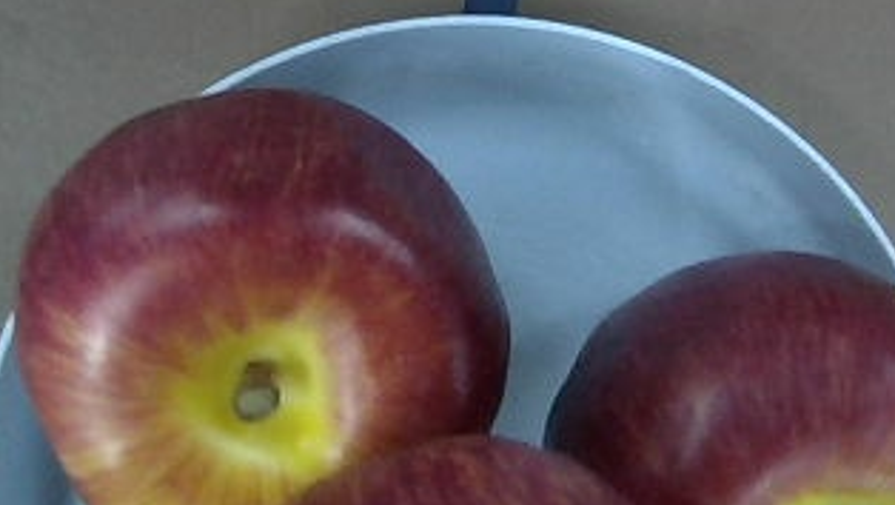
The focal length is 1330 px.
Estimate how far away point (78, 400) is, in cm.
19.0
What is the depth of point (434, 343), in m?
0.192
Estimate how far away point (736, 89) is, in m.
0.255
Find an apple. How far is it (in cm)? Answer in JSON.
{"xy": [263, 306], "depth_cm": 18.7}
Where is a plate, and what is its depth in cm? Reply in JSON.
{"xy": [605, 164], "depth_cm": 24.8}
